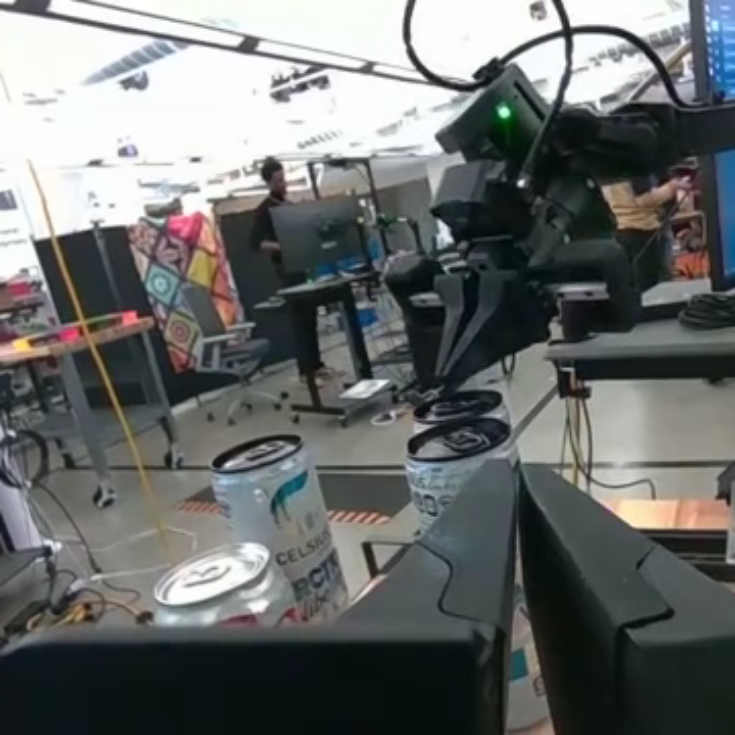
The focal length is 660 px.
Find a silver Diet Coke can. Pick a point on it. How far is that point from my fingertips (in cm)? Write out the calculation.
Where the fingertips would meet: pixel (516, 489), depth ~ 11.0 cm
Silver Diet Coke can: pixel (225, 589), depth ~ 29.7 cm
Forward = object depth - fingertip depth = 29.7 - 11.0 = 18.7 cm
Right of the fingertips ~ -11.4 cm
Down from the fingertips ~ 7.8 cm
Distance = sqrt(forward**2 + right**2 + down**2) = sqrt(18.7**2 + (-11.4)**2 + 7.8**2) = 23.2 cm
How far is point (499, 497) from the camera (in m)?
0.09
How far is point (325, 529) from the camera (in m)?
0.38
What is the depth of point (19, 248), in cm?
428.5
